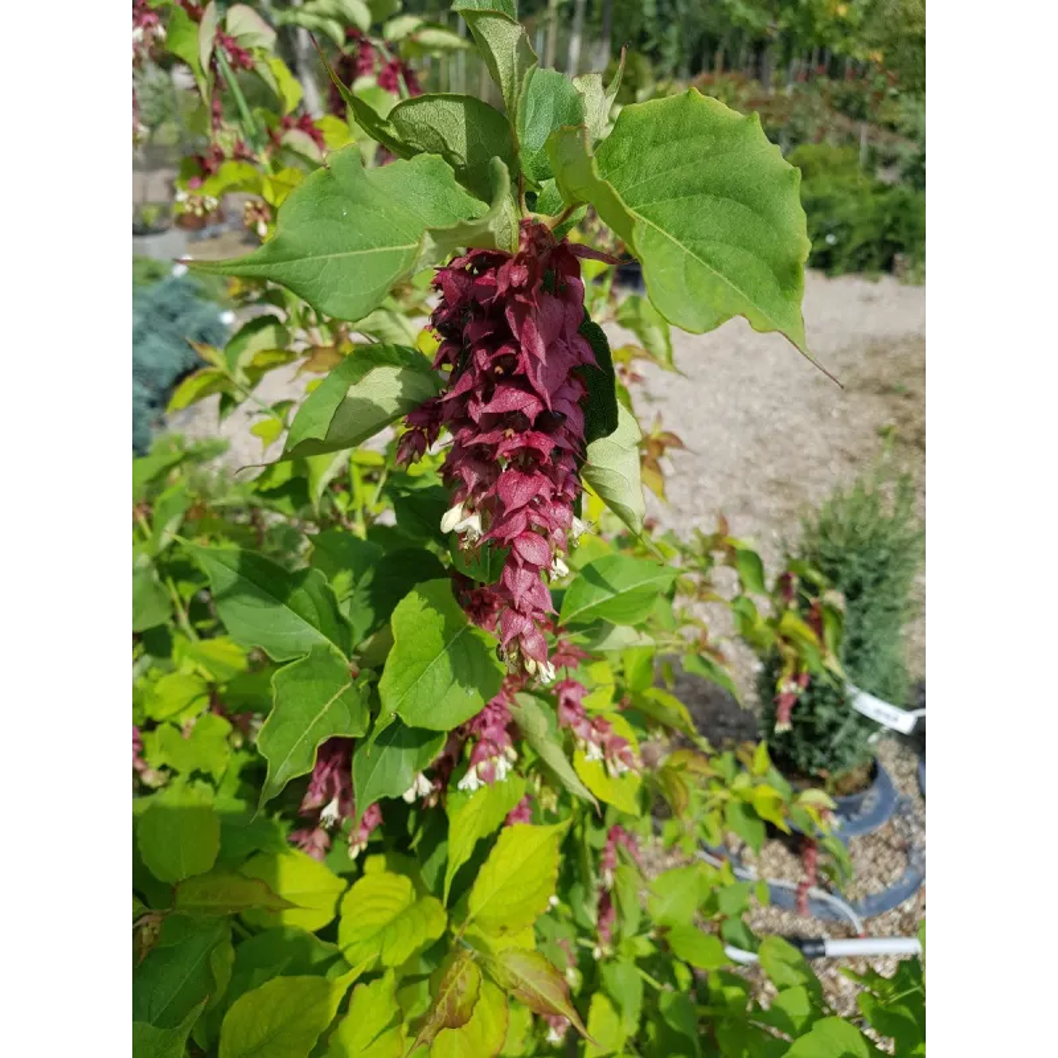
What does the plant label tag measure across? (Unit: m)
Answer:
0.03
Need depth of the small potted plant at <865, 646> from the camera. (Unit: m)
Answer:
1.30
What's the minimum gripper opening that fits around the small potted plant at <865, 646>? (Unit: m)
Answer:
0.20
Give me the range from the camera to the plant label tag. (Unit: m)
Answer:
1.18
